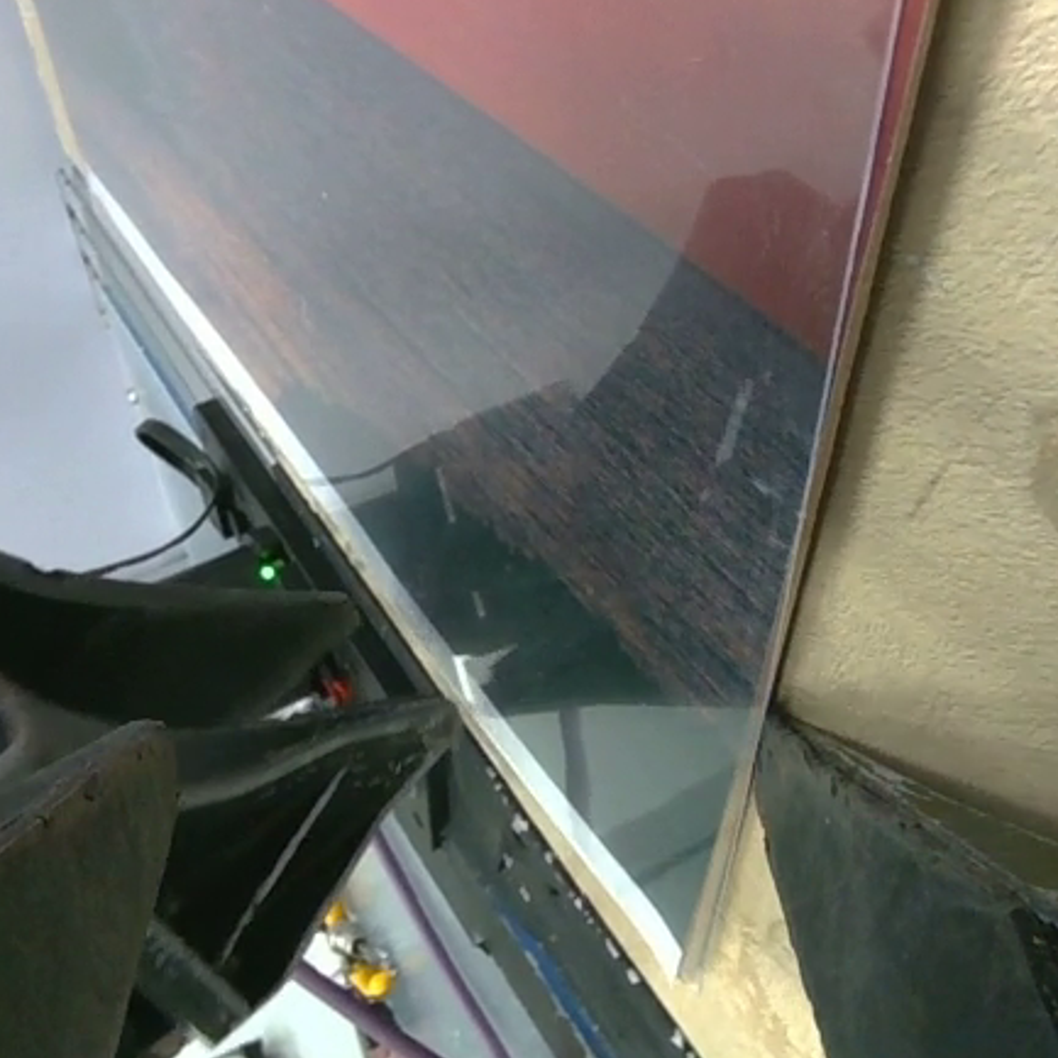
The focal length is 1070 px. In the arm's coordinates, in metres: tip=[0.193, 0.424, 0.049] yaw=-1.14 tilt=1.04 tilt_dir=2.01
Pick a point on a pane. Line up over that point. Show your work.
Pane: at (485, 177)
Spot straight below the gripper: (671, 644)
Error right in the image ≈ -0.057 m
Error up in the image ≈ 0.049 m
Image right, in the arm's axes = (cos(yaw), sin(yaw)) = (cos(-1.14), sin(-1.14)) = (0.418, -0.909)
Image up, in the arm's axes = (-sin(yaw), cos(yaw)) = (0.909, 0.418)
Move = error right × image right + error up × image up = -0.057 × (0.418, -0.909) + 0.049 × (0.909, 0.418) = (0.021, 0.072) m
New position = tip + move = (0.193, 0.424) + (0.021, 0.072) = (0.214, 0.496) m
Distance to move = √(0.021² + 0.072²) = 0.075 m
Lined up before the move (within 0.02 m)? 0.075 ≥ 0.02, so no
